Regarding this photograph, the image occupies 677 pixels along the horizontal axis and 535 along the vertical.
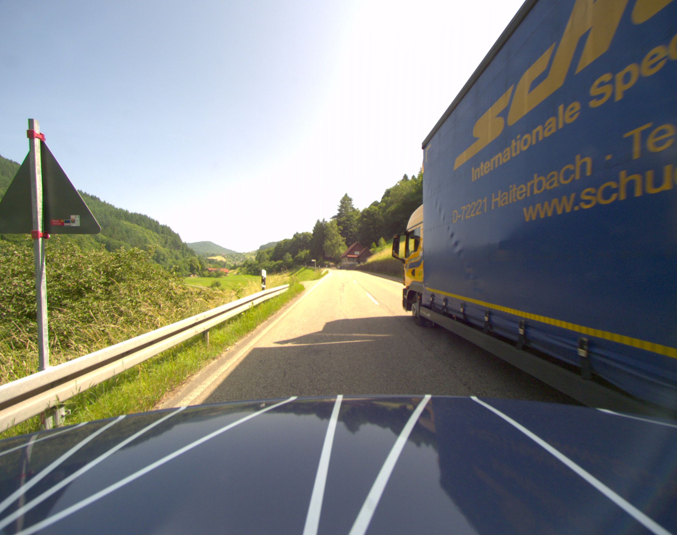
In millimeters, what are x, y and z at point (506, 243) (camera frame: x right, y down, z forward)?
(1731, -250, 2671)

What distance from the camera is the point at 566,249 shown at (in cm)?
195

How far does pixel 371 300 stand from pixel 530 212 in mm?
9716

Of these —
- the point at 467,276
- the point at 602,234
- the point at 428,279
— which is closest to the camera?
the point at 602,234

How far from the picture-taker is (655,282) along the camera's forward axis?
1404 mm

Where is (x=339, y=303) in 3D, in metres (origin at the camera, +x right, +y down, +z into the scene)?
(0.04, 1.51, 10.95)

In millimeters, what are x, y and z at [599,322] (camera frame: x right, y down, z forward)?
(1737, 368, 1725)

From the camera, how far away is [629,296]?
5.01 feet

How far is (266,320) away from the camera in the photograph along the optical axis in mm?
7413

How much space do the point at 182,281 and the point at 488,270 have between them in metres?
7.99

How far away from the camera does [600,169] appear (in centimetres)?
169

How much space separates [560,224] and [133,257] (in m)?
9.08

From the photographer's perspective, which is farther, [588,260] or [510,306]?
[510,306]

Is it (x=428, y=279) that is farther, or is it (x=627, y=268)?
(x=428, y=279)

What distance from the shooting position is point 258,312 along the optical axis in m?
7.71

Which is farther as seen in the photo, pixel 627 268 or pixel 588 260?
pixel 588 260

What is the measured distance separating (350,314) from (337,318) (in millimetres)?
762

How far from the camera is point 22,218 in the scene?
197 cm

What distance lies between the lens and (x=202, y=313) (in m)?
5.96

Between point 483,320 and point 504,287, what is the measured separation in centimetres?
59

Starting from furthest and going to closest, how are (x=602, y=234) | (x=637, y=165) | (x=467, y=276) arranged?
(x=467, y=276) > (x=602, y=234) > (x=637, y=165)

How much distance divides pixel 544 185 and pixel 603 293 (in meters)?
0.96

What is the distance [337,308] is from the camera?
984cm
